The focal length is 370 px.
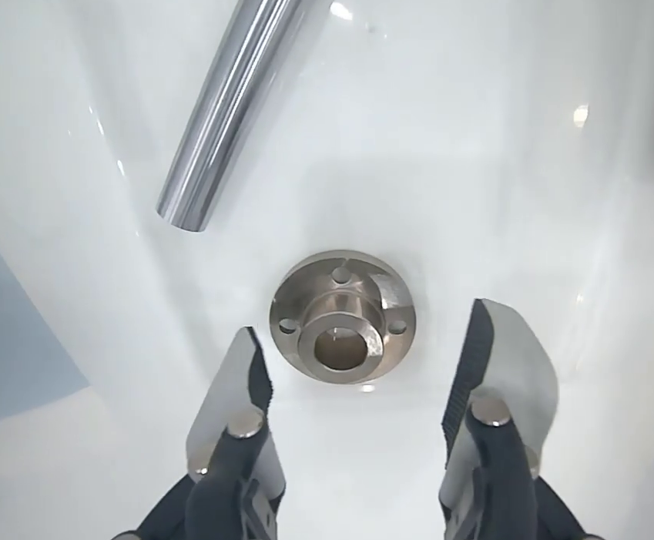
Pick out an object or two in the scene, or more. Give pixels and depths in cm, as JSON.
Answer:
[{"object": "metal flange hub", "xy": [342, 326], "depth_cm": 14.0}, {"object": "chrome rod", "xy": [242, 67], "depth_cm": 12.4}]

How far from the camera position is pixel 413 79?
0.123 m

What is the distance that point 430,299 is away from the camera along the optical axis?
6.19 inches

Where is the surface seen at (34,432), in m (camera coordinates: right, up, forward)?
(-0.160, -0.089, 0.207)

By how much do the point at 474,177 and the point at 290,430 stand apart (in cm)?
15.3

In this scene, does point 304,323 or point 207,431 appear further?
point 304,323

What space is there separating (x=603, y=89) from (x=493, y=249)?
67mm

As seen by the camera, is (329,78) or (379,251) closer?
(329,78)

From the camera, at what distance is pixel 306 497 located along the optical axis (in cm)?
21.7

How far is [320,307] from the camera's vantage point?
143 mm

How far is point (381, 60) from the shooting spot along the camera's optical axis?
122mm

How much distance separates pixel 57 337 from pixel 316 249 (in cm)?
12.8

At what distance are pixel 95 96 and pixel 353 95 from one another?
0.088m

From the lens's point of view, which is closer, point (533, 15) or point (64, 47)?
point (533, 15)

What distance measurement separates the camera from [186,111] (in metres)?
0.136

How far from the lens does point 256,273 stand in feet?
0.526

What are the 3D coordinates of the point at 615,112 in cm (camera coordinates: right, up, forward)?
(9.8, 5.5, 11.5)

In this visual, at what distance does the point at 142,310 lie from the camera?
6.76 inches
